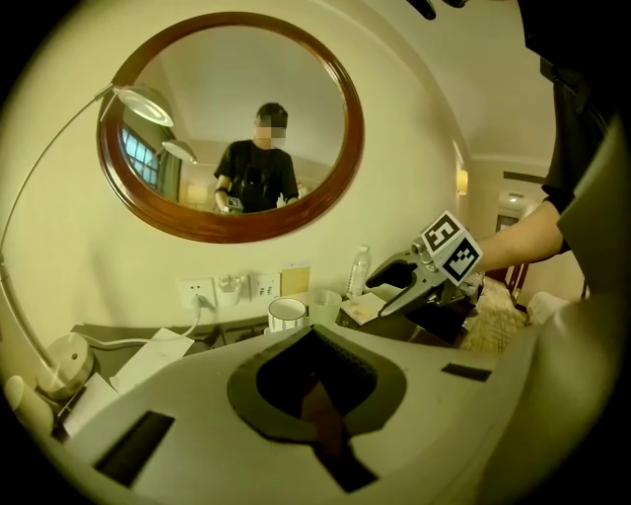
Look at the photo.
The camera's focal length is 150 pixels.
Input: Need to know if the spot at <285, 157> is further from the camera than the spot at <412, 141>. Format: JSON
Output: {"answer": false}
Input: Has the spot at <288, 149> got more than 86 centimeters of space between it and the camera? Format: JSON
Output: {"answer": false}
Input: Give the depth of the spot at <217, 342> relative to the camera. I need it in centimeters. Format: JSON
Output: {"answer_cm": 30.8}
Input: Which of the spot at <319, 145> and the spot at <196, 207> is at the front, depth-wise? Format: JSON
Output: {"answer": "spot at <196, 207>"}
